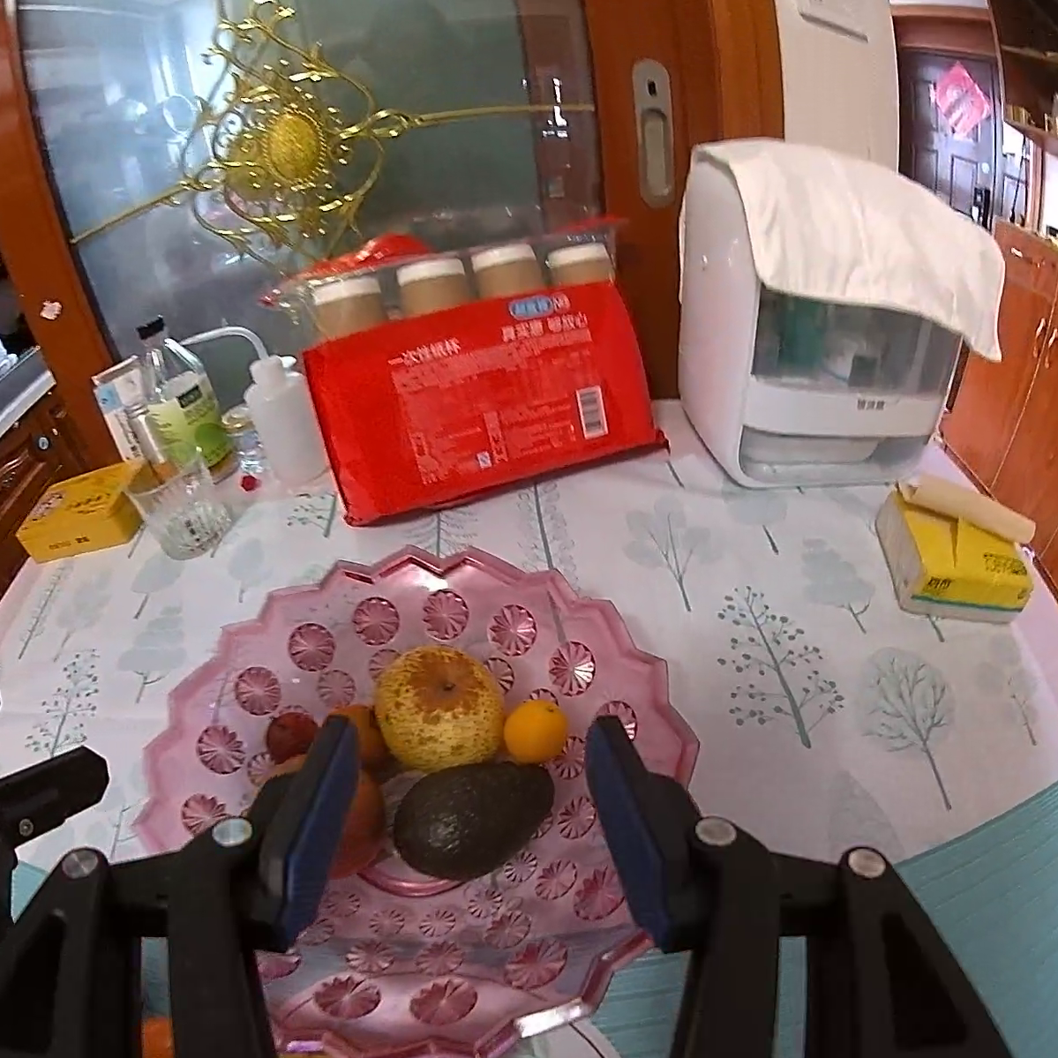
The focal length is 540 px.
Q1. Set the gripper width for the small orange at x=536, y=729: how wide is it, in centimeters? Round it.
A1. 3 cm

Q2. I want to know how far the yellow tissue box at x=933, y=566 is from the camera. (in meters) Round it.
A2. 0.29 m

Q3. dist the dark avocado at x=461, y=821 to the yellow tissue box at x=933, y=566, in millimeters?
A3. 370 mm

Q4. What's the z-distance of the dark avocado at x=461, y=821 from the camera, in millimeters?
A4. 227 mm

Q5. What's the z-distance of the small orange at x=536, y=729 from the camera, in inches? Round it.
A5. 10 in

